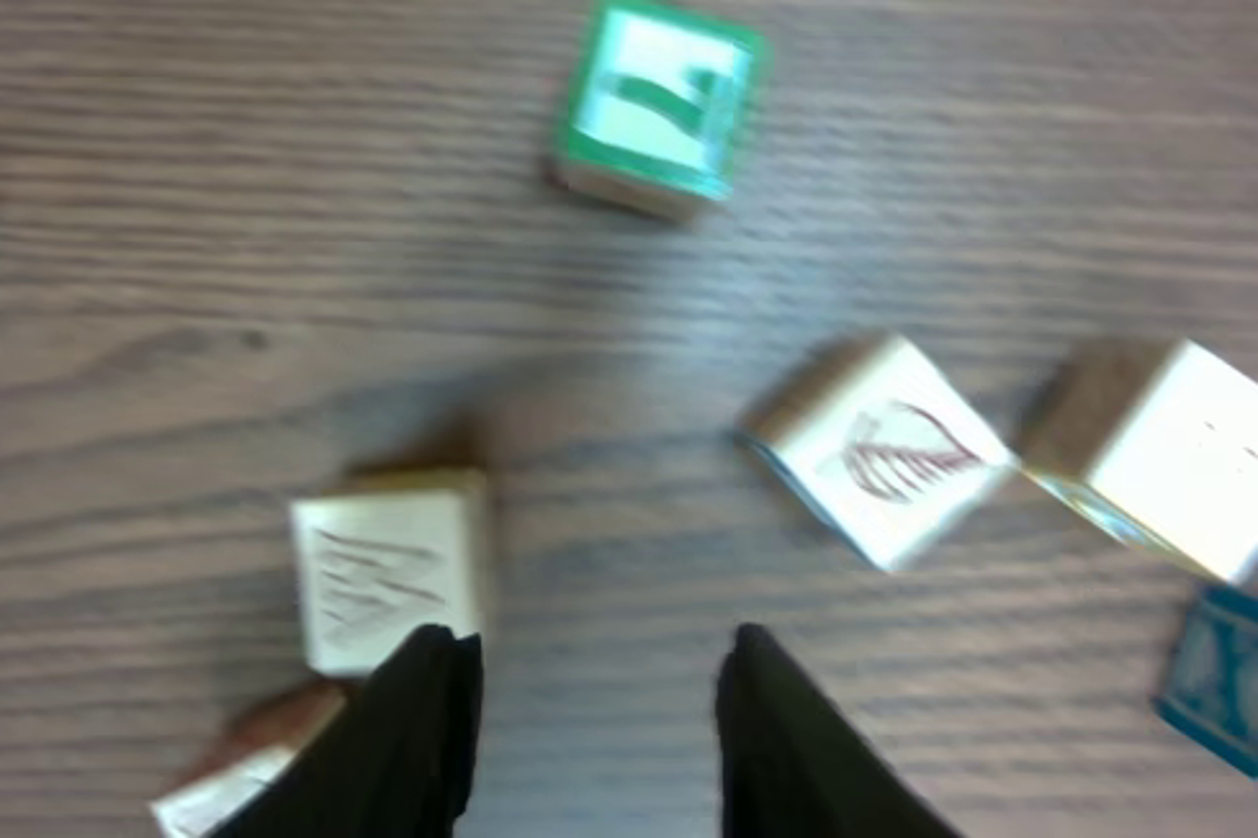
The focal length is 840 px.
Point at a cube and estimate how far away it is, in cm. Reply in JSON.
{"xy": [652, 122], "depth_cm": 14.2}
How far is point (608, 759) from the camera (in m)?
0.18
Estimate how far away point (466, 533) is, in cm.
14.7
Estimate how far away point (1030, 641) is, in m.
0.17
